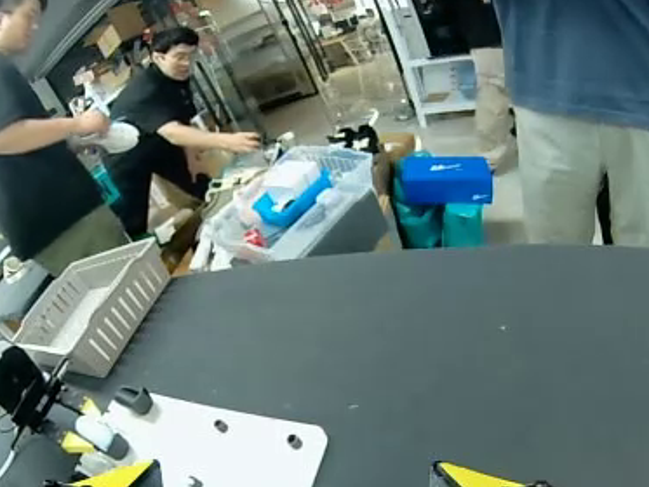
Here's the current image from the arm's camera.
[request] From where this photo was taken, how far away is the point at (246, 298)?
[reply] 466mm.
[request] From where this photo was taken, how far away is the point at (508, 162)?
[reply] 2040mm.
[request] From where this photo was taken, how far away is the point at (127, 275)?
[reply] 505mm.
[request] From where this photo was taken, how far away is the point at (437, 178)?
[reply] 1230mm.
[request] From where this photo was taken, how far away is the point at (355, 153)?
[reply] 829mm.
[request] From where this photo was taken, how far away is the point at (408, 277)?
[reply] 394mm.
